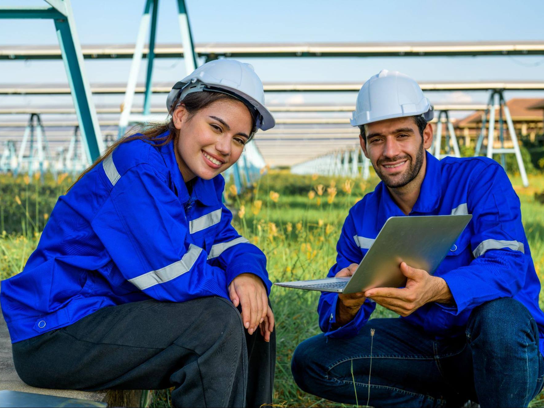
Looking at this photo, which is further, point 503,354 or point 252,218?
point 252,218

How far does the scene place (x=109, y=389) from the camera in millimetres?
1667

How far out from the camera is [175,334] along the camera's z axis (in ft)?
5.07

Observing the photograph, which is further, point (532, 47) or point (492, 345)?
point (532, 47)

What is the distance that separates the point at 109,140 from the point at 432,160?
18.4 m

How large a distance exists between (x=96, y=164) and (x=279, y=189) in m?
9.67

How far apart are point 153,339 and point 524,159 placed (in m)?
21.6

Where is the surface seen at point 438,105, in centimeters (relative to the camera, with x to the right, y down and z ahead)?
(378, -224, 1225)

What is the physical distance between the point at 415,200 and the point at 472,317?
0.56m

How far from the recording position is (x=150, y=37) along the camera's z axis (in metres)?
4.92

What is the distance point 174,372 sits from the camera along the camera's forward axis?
5.31ft

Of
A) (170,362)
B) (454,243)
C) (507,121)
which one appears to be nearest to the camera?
(170,362)

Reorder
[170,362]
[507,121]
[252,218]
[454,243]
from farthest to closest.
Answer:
[507,121], [252,218], [454,243], [170,362]

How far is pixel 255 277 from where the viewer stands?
1.85 m

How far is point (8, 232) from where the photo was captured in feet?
17.1

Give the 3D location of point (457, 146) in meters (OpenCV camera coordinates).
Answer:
(4.67, -1.45, 13.61)

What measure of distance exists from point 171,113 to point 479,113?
101 feet

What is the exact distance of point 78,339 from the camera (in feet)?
5.12

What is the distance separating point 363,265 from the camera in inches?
61.6

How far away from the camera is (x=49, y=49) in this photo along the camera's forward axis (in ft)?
21.3

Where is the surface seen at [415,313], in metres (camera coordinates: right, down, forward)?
(0.57, 0.44, 2.17)

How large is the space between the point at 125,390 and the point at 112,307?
0.35m
